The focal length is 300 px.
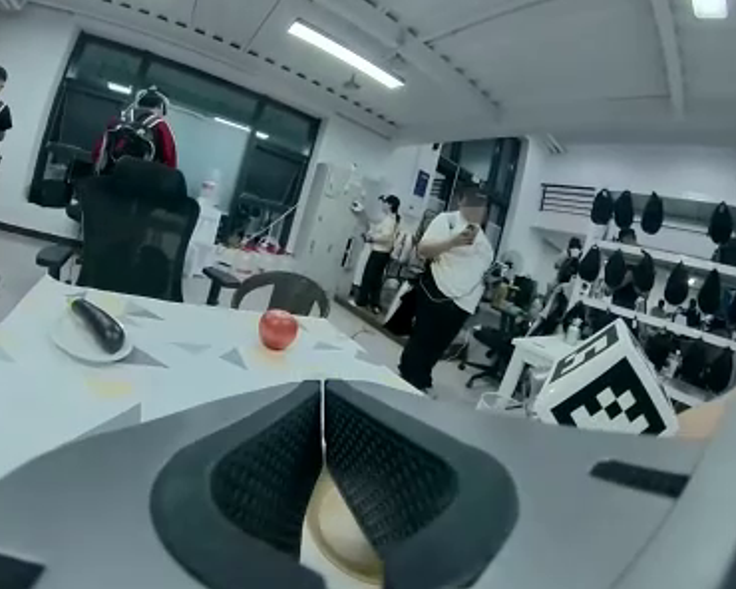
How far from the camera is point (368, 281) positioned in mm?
4002

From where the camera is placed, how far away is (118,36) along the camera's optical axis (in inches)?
77.01

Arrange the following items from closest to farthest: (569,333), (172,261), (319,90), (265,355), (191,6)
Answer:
(265,355)
(172,261)
(569,333)
(191,6)
(319,90)

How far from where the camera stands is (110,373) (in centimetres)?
31.8

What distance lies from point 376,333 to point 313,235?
4.933 feet

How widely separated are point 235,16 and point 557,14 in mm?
2936

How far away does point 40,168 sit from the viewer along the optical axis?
202.9 centimetres

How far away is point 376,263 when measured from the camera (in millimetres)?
3924

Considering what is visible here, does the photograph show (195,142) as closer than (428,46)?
No

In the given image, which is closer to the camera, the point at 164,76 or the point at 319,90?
the point at 164,76

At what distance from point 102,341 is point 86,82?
13.791 feet

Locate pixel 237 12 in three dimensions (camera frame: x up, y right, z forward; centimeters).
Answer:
(274.4, -120.7, 197.1)

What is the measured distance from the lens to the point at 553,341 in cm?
152.7

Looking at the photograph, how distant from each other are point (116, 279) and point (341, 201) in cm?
326.3

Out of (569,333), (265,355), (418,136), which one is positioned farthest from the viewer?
(418,136)

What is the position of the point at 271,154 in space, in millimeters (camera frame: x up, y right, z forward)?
(1949, -1327, 3740)

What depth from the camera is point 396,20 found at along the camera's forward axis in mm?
1936

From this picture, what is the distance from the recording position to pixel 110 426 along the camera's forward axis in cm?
24.7

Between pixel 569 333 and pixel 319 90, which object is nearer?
pixel 569 333

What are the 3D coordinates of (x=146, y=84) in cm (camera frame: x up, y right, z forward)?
(251.1, -268.5, 248.7)

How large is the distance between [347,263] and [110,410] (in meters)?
4.084

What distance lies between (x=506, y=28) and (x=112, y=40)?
4361 mm

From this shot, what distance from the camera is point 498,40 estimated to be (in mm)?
1925
